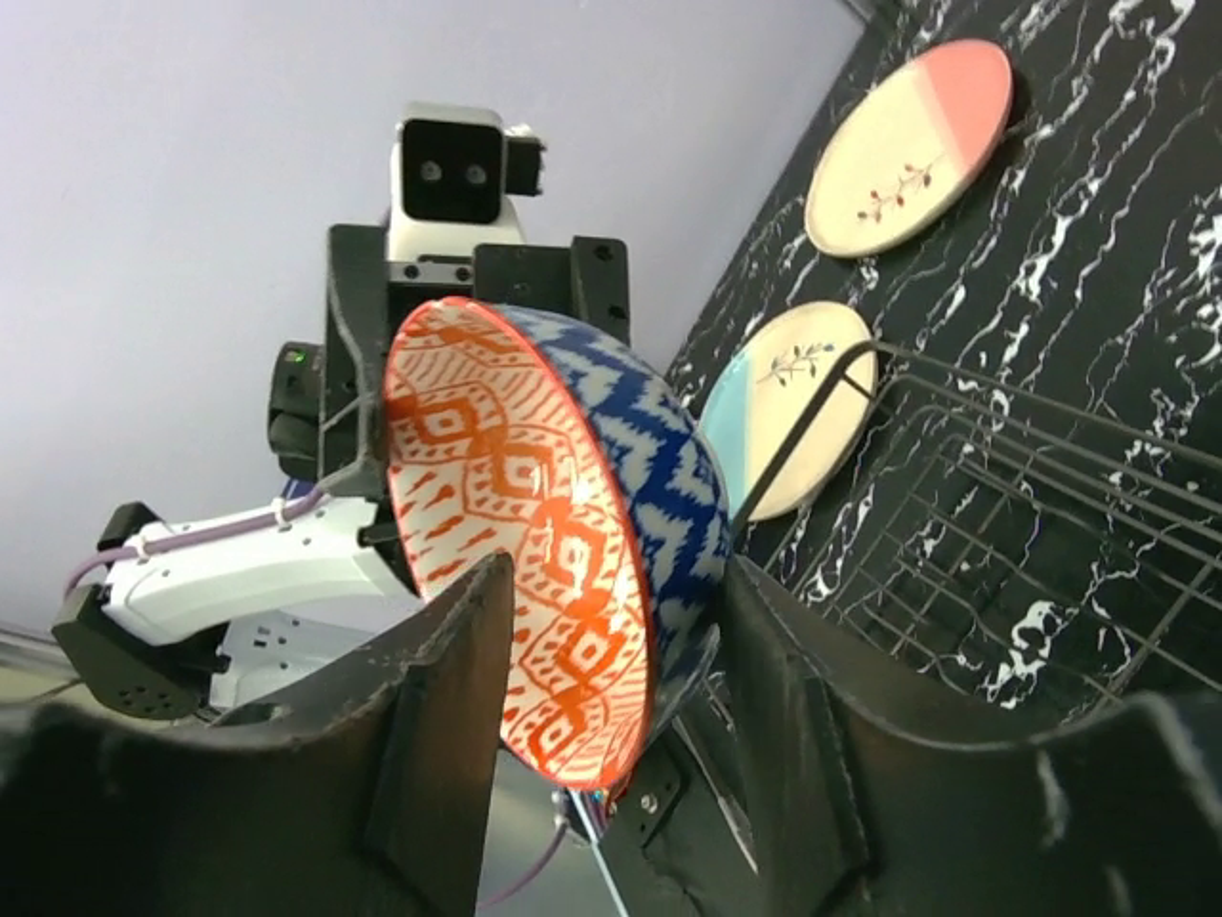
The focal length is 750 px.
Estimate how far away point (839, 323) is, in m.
0.640
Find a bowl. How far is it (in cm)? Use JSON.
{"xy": [541, 447], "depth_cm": 18.0}
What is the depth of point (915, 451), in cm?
52.8
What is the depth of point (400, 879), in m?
0.075
